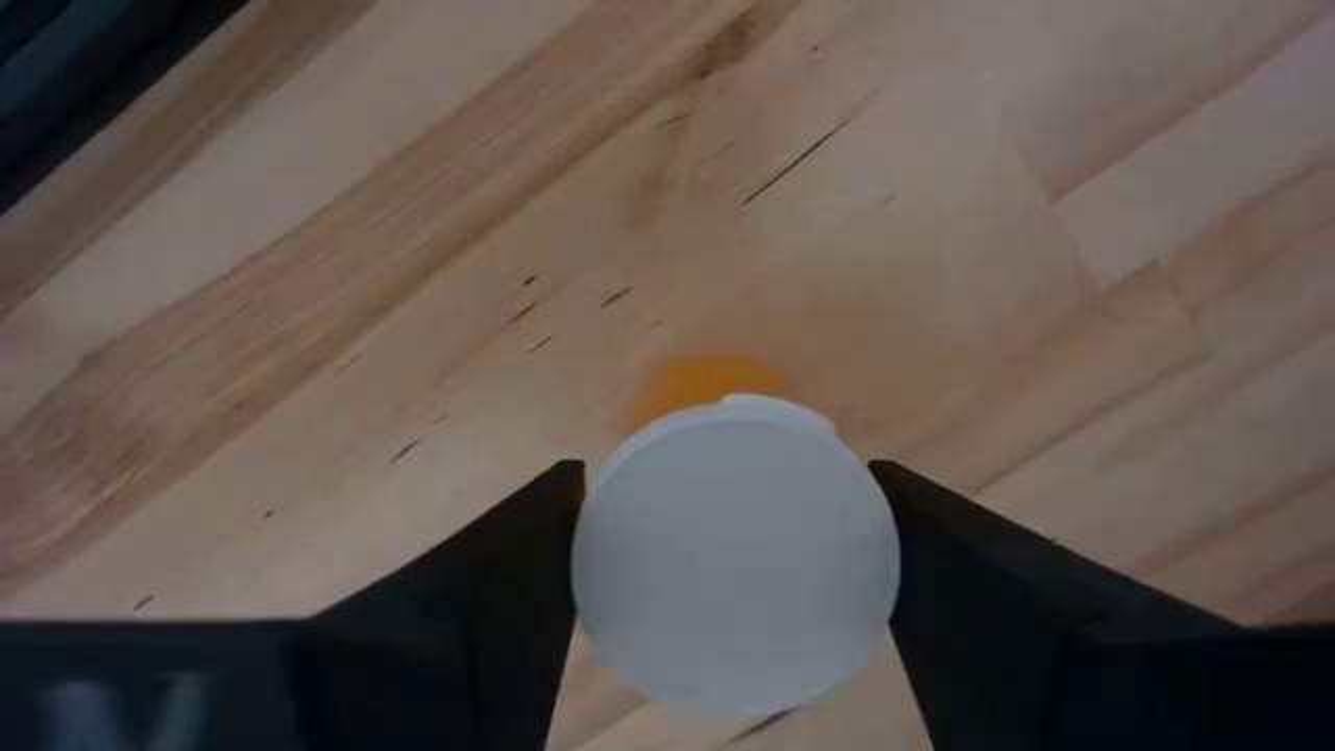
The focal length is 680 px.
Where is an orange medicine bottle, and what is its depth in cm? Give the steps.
Position in the image: (735, 547)
Edge pixels: (601, 471), (881, 633)
Size in pixels = sqrt((881 - 601)^2 + (633 - 471)^2) = 323 px
Real size: about 4.3 cm
Distance = focal length * real size / size in pixels = 680 * 4.3 / 323 = 9.1 cm
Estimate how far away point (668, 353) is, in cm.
15.1
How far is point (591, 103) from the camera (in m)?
0.14
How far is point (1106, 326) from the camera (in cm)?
14.8
